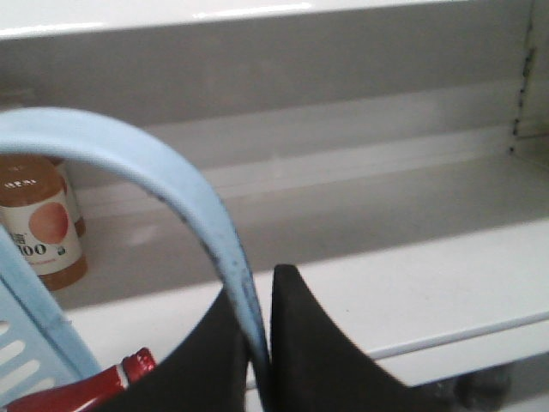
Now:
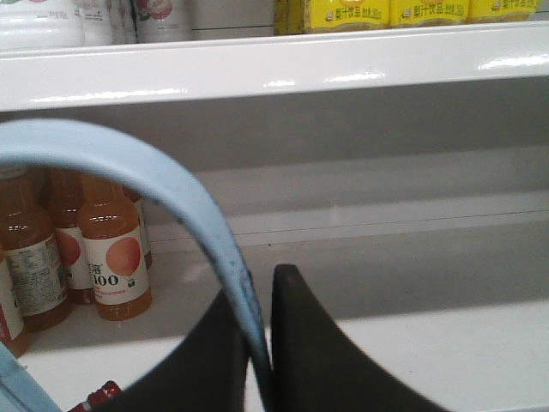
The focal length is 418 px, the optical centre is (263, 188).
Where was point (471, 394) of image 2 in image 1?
[404, 326]
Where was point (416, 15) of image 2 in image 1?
out of view
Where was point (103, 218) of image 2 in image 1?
[20, 183]
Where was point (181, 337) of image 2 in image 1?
[120, 301]
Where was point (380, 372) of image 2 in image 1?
on the gripper
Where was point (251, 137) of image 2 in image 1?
[182, 90]
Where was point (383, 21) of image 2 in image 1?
out of view
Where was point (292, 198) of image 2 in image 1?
[230, 152]
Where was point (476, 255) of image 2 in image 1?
[408, 196]
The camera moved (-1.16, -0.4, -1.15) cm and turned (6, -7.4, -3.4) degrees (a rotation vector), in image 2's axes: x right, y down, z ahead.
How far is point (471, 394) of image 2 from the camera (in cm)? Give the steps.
In image 1: (404, 326)
Lens distortion: small
With the camera's turn undone = (404, 326) rotated by (-6, 7.4, 3.4) degrees = (464, 397)
Disparity in x = 464 - 471 = -7 px, too small to triangulate
Depth by eye ≈ 36.6 cm
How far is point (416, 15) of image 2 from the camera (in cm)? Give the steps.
In image 1: out of view, so can't triangulate
Depth by eye ≈ 31.2 cm
